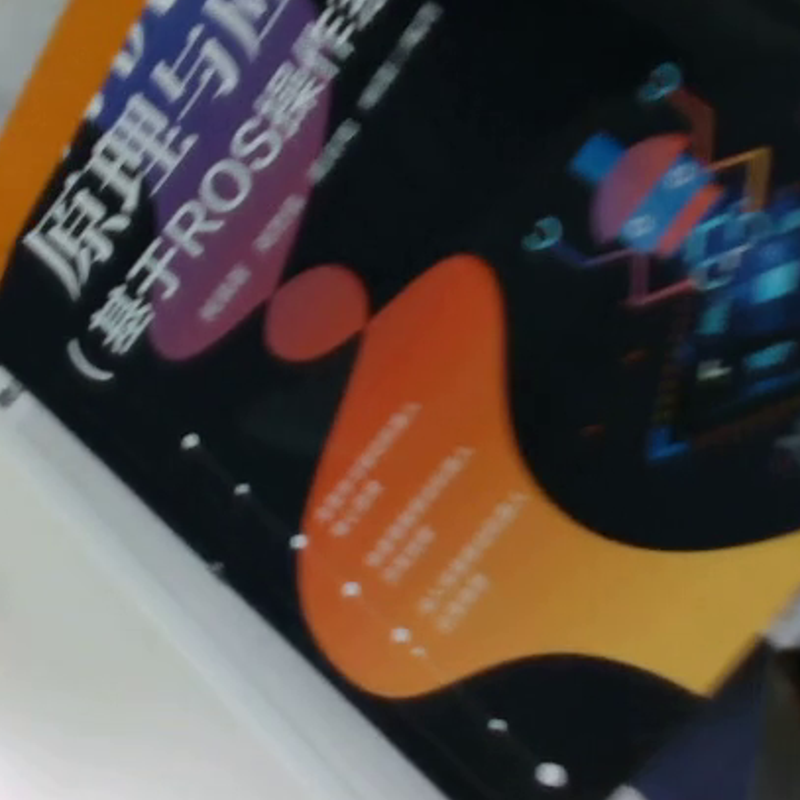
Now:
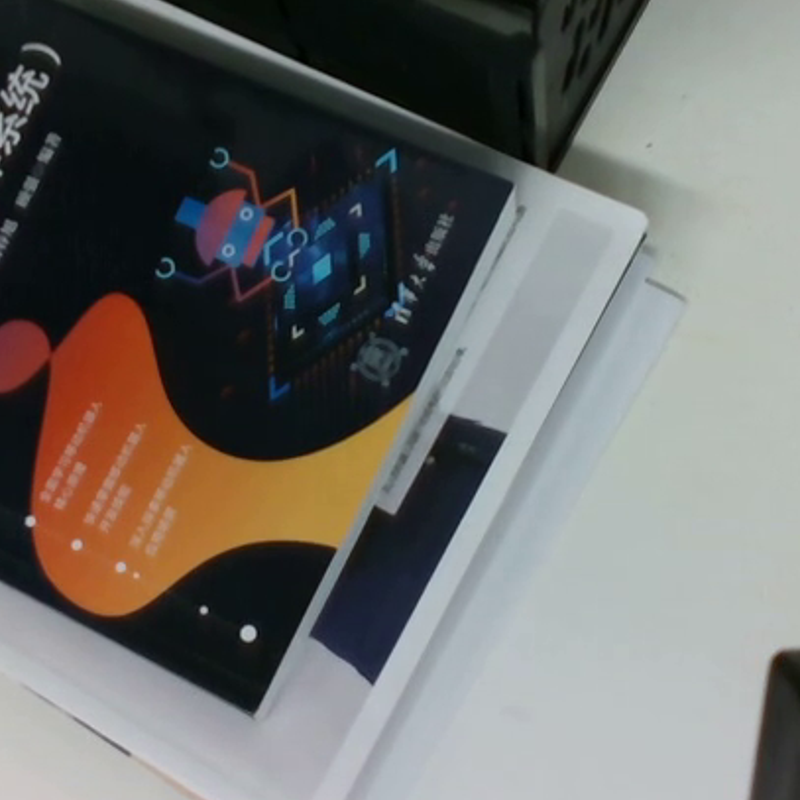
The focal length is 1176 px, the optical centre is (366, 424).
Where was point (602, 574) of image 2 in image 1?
out of view
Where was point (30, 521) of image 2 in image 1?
[298, 542]
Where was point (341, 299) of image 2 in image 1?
[794, 336]
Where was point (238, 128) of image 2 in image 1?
[700, 38]
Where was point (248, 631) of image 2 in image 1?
[550, 772]
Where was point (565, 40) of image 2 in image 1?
out of view
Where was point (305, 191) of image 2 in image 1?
[784, 156]
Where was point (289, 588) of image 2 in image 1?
[617, 731]
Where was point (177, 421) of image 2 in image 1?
[515, 457]
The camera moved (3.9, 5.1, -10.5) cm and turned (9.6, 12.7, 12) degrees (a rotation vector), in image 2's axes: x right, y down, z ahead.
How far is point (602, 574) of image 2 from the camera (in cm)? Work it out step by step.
Match in image 1: out of view, so can't triangulate
Depth: about 37.2 cm
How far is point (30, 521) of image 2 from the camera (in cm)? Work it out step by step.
Match in image 1: (298, 542)
Lens distortion: small
Without the rotation = (298, 542) rotated by (-9.6, -12.7, -12) degrees = (73, 795)
Parallax in y = 795 - 521 = 274 px
Pixels from centre = 795 - 424 = 371 px
Depth = (focal length * move down - pixels from centre * move ahead) / parallax = (1176 * 5.1 - 371 * (-10.5)) / 274 = (5997.6 - (-3895.5)) / 274 = 9893.1 / 274 = 36.1 cm
